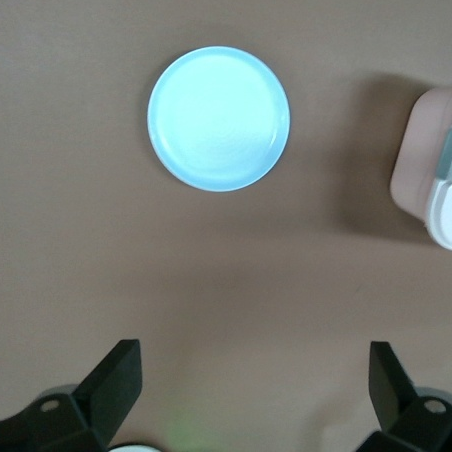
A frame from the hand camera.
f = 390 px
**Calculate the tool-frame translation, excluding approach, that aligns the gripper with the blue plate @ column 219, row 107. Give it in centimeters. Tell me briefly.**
Shift 6.9 centimeters to the left and 17.5 centimeters up.

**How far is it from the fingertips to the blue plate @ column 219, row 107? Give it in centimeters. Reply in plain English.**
Straight-line range from the fingertips to the blue plate @ column 219, row 107: 41.1 centimeters.

